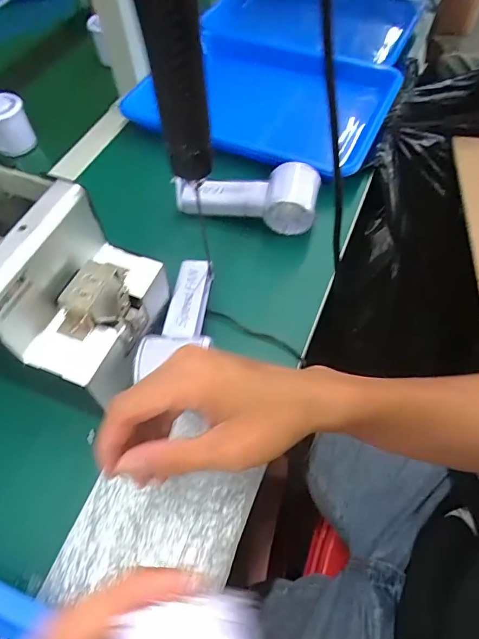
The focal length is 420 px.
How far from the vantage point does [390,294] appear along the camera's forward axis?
67.5 centimetres

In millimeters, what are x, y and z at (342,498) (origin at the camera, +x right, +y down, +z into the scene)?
(131, 228, 541)

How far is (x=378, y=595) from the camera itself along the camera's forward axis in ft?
1.402

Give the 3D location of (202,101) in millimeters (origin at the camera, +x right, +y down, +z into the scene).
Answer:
(-24, -144, 279)

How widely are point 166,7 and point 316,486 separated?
550 mm

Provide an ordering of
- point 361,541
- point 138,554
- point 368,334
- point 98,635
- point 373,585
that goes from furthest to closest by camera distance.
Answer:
point 368,334, point 361,541, point 373,585, point 138,554, point 98,635

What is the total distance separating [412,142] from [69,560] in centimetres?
65.3

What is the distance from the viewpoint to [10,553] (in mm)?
361

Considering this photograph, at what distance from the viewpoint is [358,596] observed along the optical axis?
448mm

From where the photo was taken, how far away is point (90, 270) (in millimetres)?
329

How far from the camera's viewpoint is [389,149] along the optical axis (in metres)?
0.583

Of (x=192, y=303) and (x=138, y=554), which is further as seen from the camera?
(x=192, y=303)

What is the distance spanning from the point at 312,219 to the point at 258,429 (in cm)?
28.2

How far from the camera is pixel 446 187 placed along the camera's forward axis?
0.670 meters

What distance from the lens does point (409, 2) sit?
859mm

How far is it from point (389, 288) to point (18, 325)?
0.532m

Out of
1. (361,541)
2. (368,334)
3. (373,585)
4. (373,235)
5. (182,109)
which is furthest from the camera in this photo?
(368,334)

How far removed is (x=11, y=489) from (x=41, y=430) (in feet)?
0.178

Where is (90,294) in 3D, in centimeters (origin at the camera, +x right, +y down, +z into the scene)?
(-11.2, -1.9, 31.9)

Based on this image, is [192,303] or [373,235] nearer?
[192,303]

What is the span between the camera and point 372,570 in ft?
1.458

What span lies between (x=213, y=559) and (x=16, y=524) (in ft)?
0.615

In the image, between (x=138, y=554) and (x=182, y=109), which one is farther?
(x=138, y=554)
